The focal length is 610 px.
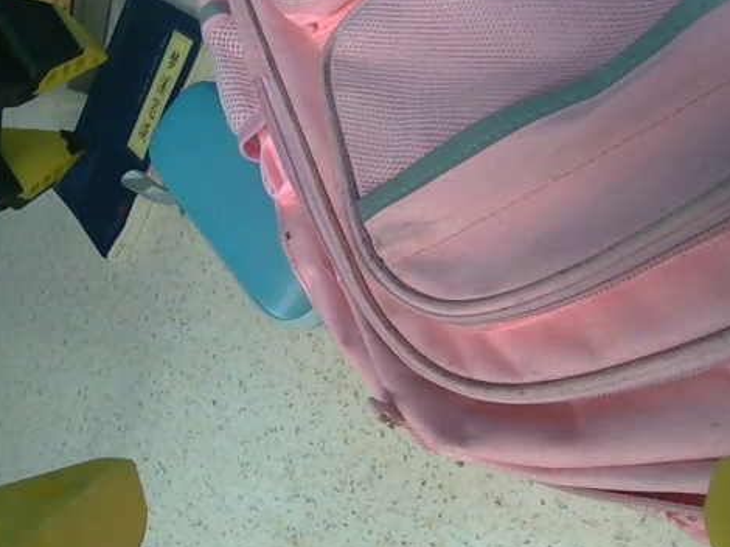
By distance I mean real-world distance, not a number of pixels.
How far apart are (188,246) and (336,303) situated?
0.676ft

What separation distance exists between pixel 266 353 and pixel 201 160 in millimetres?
117

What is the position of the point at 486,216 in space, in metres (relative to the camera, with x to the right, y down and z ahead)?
(0.038, -0.018, 0.187)

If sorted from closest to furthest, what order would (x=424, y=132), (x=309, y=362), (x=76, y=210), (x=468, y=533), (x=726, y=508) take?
(x=726, y=508), (x=424, y=132), (x=468, y=533), (x=309, y=362), (x=76, y=210)

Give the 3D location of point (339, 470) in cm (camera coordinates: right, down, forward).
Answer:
(-1.3, 10.3, 32.4)

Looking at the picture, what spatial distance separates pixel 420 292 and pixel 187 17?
1.108ft

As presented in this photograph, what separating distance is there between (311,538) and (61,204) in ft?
1.222

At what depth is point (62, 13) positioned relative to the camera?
38.0 cm

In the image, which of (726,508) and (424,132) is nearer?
(726,508)

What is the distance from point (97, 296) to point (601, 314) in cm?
42.3

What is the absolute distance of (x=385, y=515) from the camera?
303 mm

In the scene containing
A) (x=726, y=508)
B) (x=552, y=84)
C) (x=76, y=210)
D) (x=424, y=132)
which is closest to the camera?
(x=726, y=508)

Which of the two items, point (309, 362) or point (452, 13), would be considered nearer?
point (452, 13)

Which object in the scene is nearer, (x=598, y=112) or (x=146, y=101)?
(x=598, y=112)

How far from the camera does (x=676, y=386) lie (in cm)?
16.2

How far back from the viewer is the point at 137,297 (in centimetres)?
45.5

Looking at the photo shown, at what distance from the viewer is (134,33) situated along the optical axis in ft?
1.576

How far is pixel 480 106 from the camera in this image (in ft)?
0.648

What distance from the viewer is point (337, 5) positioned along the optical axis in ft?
0.846

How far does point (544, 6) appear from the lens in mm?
193

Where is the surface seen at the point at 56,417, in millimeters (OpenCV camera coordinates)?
(-247, 115, 509)

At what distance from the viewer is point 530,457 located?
0.610 ft

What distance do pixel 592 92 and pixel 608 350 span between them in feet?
0.243
